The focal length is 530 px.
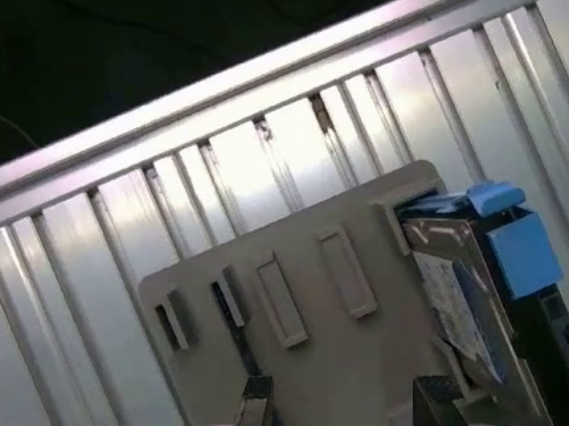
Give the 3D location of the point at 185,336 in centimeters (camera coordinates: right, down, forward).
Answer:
(-5.9, 7.5, 32.4)

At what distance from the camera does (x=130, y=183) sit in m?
0.349

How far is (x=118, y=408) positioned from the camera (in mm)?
350

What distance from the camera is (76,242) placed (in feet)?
1.150

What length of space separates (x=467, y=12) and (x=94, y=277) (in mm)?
303

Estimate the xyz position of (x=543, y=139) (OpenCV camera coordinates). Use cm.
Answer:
(17.3, -4.9, 34.0)

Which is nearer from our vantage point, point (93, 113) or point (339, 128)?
point (339, 128)

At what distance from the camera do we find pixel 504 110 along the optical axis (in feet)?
1.119

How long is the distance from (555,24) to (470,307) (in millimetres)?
225

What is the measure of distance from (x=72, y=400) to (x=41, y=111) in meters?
0.996

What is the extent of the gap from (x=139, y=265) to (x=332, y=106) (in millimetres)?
164

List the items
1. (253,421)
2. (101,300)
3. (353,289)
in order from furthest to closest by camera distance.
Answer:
1. (101,300)
2. (353,289)
3. (253,421)

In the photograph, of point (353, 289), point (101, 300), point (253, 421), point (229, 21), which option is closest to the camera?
point (253, 421)

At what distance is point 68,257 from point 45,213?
0.032m

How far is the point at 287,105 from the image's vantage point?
1.140 feet

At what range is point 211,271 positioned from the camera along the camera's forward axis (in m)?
0.339

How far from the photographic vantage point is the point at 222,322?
13.32 inches

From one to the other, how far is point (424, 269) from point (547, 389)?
11.2 centimetres

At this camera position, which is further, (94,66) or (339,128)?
(94,66)

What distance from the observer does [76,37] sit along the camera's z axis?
1.185 m

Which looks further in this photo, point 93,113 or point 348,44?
point 93,113

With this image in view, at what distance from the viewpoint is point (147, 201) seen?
34.9 cm

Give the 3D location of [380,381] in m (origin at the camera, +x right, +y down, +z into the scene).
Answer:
(0.061, 0.107, 0.335)
